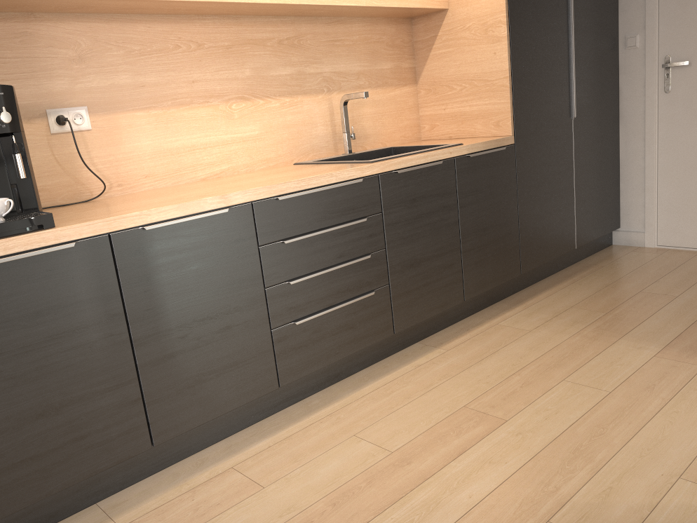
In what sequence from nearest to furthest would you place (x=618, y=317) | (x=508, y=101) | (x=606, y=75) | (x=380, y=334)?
1. (x=380, y=334)
2. (x=618, y=317)
3. (x=508, y=101)
4. (x=606, y=75)

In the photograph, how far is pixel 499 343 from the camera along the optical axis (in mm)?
2739

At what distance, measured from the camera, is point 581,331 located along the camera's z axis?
278 centimetres

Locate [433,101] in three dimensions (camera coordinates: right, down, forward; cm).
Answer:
(47, -88, 343)

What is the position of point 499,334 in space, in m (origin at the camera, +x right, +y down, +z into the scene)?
(0.69, 0.33, 2.84)

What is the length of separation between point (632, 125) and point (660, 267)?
941 mm

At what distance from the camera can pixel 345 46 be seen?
3.10 meters

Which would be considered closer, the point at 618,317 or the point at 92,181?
the point at 92,181

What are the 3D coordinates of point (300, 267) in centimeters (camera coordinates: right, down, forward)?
(-18, 2, 228)

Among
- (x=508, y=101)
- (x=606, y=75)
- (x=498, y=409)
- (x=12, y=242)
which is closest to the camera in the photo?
(x=12, y=242)

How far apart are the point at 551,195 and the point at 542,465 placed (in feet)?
6.45

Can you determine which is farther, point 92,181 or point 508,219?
point 508,219

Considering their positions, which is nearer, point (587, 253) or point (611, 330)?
point (611, 330)

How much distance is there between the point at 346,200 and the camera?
2403mm

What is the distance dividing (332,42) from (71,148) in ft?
4.53

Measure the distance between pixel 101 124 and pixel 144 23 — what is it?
43 centimetres

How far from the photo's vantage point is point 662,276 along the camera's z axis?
3.39 metres

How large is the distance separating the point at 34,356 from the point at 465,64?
8.14ft

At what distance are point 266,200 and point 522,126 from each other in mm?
1637

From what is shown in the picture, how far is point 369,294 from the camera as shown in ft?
8.28

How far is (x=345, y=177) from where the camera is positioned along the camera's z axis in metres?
2.39

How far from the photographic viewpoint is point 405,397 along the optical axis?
2345 millimetres

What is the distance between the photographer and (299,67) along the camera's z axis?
2916 millimetres
